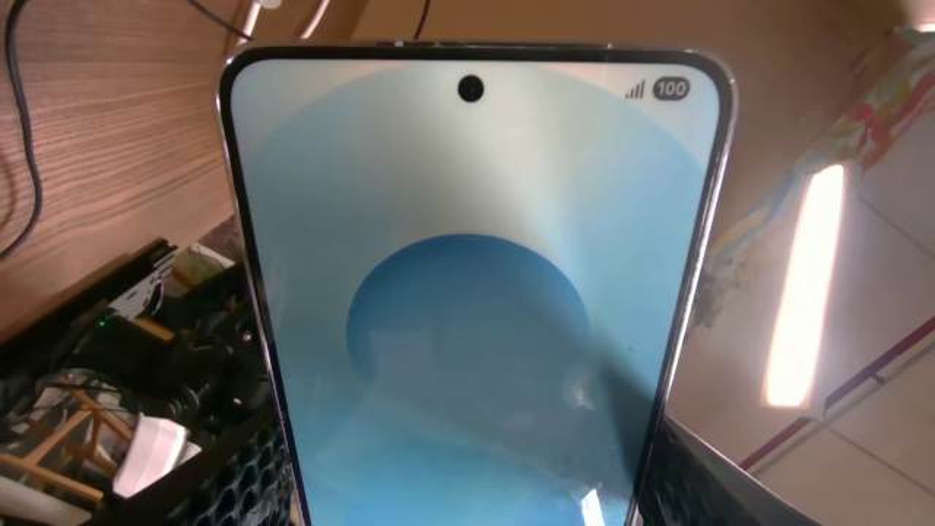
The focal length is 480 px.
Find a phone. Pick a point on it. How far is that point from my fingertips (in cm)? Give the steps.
Where the fingertips would meet: at (463, 432), depth ≈ 9.5 cm
Phone: at (475, 181), depth ≈ 6.9 cm
Forward = object depth − fingertip depth = 6.9 − 9.5 = -2.6 cm
Right of the fingertips ≈ 0.2 cm
Down from the fingertips ≈ -4.6 cm
Total distance = √(forward² + right² + down²) = √((-2.6)² + 0.2² + (-4.6)²) = 5.3 cm
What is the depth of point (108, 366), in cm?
45.6
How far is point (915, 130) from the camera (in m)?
2.518
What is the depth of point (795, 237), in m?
2.250
